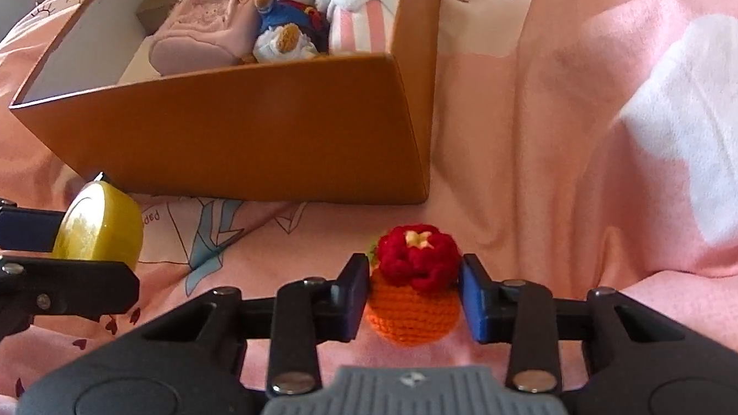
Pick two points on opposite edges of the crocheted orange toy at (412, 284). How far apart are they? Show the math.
Actual size ≈ 4.1 cm
Edges: (412, 346), (413, 225)
Apparent size = √((413 − 412)² + (346 − 225)²) = 121 px
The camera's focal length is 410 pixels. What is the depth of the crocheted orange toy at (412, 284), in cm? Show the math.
Distance from the camera = focal length × actual size / apparent size = 410 × 4.1 / 121 = 13.9 cm
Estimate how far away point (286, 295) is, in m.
0.090
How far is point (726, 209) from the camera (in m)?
0.129
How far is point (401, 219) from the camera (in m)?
0.234
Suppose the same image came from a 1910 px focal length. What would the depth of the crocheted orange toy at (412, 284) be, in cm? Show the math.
Distance from the camera = focal length × actual size / apparent size = 1910 × 4.1 / 121 = 64.7 cm
